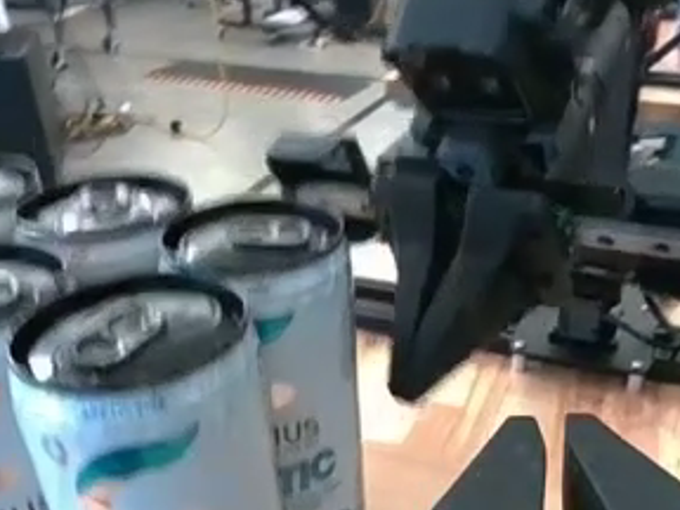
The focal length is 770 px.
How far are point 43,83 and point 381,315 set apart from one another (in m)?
3.259

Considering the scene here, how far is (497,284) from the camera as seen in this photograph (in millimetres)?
273

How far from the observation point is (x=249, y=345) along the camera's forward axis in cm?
18.3

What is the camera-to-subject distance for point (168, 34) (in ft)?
19.740

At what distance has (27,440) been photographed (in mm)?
185

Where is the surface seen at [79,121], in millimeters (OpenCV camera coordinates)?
(-1340, -686, 4391)

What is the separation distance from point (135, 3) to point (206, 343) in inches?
273.79

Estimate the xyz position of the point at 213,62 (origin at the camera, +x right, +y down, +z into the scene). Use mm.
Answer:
(-811, -1273, 5476)

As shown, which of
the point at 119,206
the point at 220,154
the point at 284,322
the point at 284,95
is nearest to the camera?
the point at 284,322

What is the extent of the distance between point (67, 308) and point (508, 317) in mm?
154

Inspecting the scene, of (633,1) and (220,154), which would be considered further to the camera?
(220,154)

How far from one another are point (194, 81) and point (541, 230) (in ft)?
16.575

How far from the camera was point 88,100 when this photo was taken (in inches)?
186.37

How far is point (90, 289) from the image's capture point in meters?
0.195

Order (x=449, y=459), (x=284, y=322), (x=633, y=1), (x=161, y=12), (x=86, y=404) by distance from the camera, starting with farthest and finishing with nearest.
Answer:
(x=161, y=12)
(x=449, y=459)
(x=633, y=1)
(x=284, y=322)
(x=86, y=404)

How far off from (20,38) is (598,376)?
363.2 centimetres

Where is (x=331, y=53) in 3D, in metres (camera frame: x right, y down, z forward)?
(-0.030, -1.414, 5.641)

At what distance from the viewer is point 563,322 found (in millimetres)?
684

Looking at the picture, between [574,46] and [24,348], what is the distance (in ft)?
0.659

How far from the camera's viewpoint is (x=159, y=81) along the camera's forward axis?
201.50 inches

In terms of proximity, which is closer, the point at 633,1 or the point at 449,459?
the point at 633,1

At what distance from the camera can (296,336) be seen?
0.672ft

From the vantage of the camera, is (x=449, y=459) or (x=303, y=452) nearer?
(x=303, y=452)
